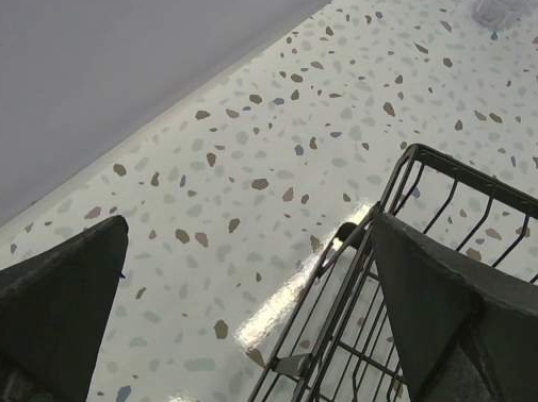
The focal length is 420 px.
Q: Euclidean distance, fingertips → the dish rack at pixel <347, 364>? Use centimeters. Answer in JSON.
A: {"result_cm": 34.9}
